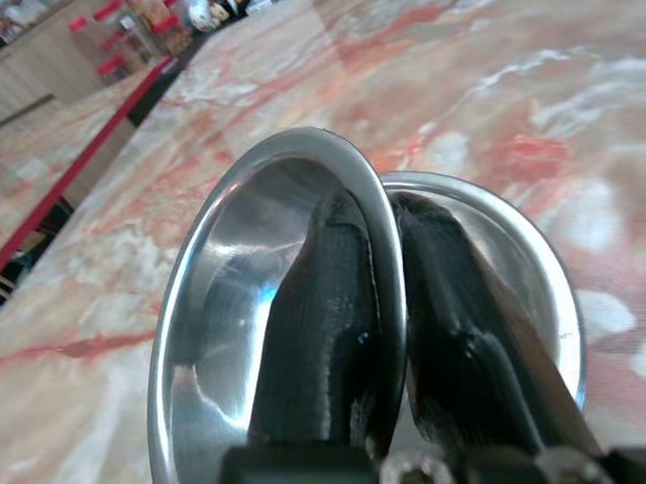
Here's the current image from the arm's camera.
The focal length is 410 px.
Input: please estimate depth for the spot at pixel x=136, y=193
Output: 49.1 cm.
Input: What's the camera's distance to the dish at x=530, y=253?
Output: 15.3 cm.
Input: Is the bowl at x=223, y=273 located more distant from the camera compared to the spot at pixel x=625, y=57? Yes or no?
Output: No.
